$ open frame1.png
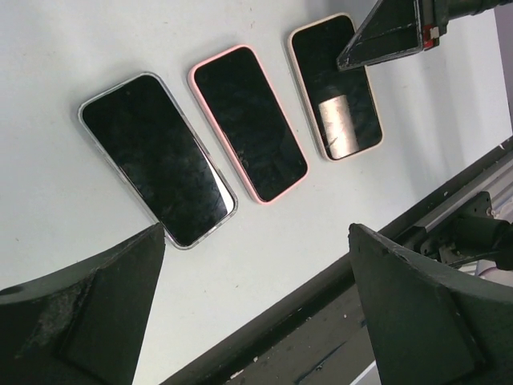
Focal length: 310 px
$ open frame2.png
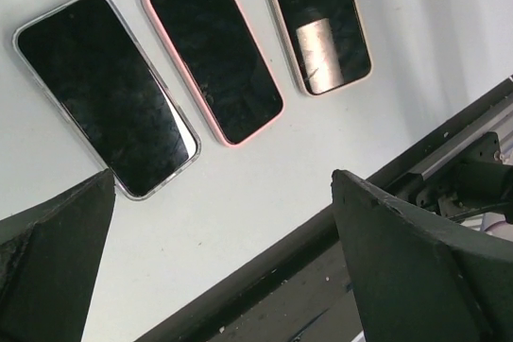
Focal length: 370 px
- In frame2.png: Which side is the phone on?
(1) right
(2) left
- 2
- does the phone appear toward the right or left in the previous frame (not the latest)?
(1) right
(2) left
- 2
